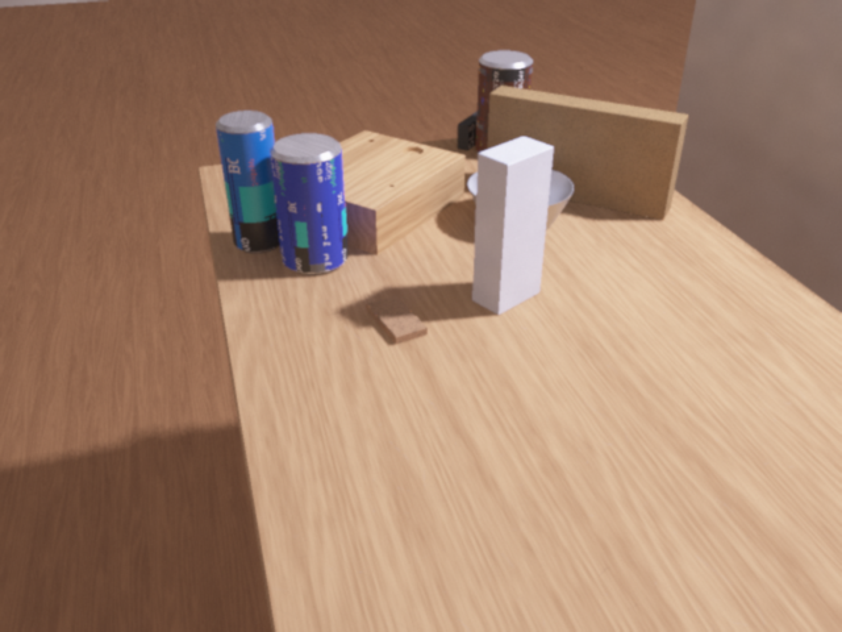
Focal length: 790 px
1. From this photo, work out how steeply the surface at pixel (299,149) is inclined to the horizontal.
About 0°.
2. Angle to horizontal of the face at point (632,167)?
About 90°.
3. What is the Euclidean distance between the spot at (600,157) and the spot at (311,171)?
About 33.7 centimetres.
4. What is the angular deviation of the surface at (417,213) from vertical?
About 0°.
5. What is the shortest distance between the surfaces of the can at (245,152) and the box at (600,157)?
About 26.2 centimetres.
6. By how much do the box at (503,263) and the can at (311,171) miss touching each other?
About 13.9 centimetres.
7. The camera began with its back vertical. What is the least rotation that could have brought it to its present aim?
About 34°.
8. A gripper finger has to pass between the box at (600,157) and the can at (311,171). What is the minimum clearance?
About 22.9 centimetres.
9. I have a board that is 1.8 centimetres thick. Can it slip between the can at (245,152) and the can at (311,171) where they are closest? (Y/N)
N.
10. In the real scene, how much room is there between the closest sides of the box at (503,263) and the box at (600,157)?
About 19.3 centimetres.
